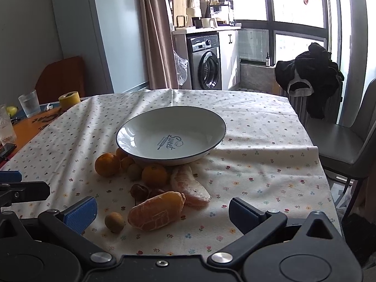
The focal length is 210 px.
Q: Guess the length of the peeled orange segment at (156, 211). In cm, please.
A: Around 7.6 centimetres.
